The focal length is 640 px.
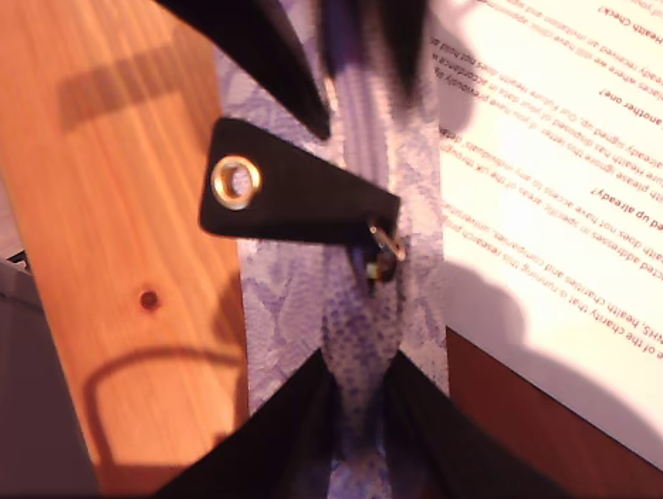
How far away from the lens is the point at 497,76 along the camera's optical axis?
0.213 meters

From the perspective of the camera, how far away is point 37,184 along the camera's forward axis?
0.747 feet

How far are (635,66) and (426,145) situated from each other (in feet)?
0.378

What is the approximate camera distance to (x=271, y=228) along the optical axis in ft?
0.344

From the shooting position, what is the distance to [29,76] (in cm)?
23.8

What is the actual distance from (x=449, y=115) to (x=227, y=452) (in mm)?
152

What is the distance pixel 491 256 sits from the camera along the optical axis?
201 mm

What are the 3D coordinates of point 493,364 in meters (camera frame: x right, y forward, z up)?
(0.049, 0.194, -0.035)

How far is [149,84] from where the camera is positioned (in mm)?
230

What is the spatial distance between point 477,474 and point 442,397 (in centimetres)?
2.3

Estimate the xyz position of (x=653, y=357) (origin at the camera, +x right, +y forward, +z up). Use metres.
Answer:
(0.095, 0.188, -0.032)

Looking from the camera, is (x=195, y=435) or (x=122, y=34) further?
(x=122, y=34)

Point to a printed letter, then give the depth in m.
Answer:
[622, 145], 0.202 m

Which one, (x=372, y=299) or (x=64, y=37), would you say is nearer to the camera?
(x=372, y=299)

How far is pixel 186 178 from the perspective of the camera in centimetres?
22.1

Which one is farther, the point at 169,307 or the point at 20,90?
the point at 20,90

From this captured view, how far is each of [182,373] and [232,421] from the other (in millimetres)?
22

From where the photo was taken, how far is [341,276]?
0.110 metres
